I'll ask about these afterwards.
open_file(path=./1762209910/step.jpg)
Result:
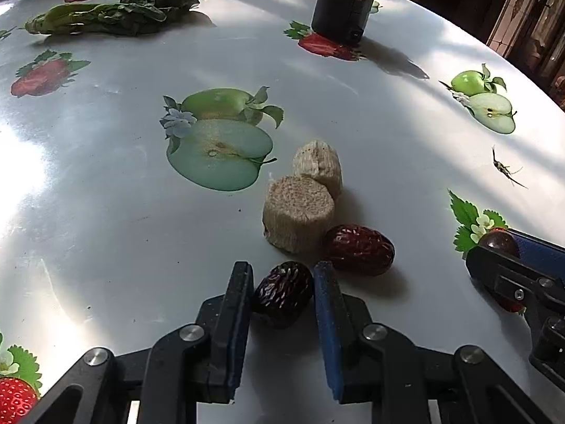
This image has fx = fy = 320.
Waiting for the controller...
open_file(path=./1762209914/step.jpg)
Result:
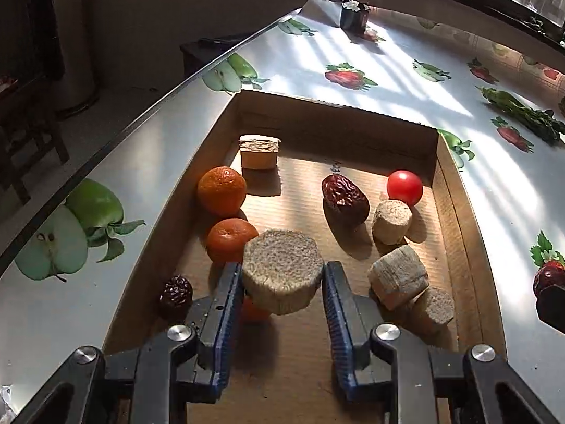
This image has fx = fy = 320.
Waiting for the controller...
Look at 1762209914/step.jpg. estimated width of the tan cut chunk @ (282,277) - 28 mm
